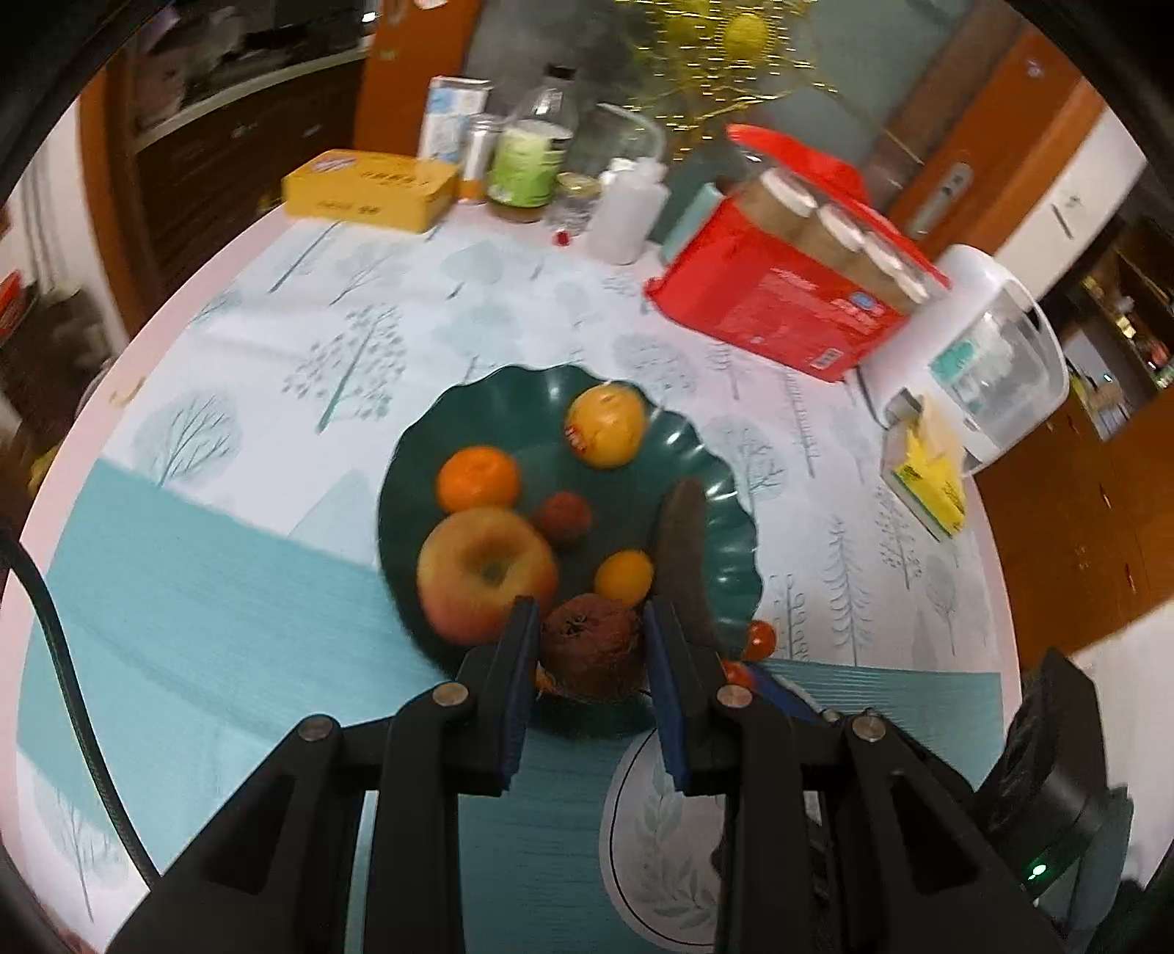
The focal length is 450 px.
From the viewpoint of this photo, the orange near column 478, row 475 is 237 millimeters away.
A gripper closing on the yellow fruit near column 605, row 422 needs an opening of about 51 millimeters.
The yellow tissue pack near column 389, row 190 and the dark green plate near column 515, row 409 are 292 millimeters apart.
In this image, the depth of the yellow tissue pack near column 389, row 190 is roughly 343 millimeters.
